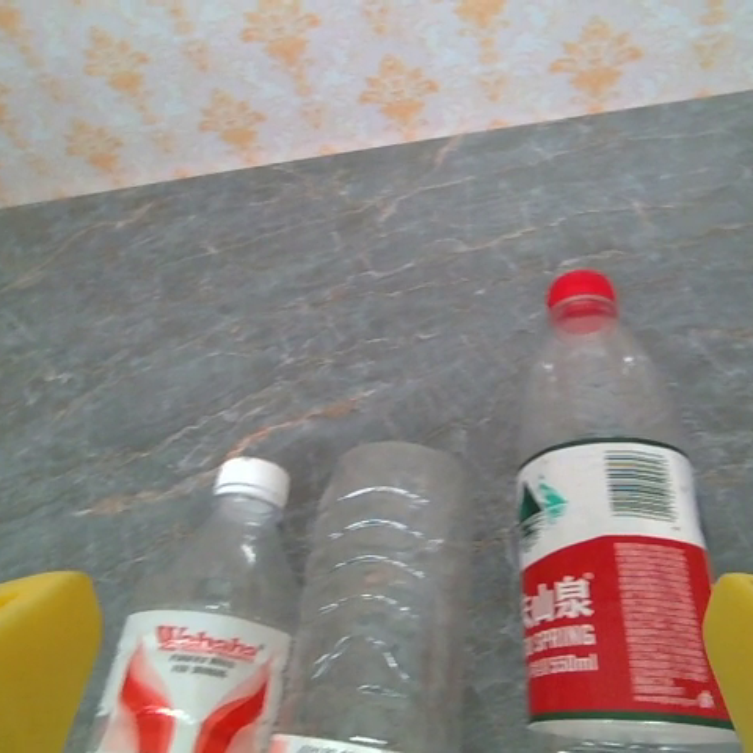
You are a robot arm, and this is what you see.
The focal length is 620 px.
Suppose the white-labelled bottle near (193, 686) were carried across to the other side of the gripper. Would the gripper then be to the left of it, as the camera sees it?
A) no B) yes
B
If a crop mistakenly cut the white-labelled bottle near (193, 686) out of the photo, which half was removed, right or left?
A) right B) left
B
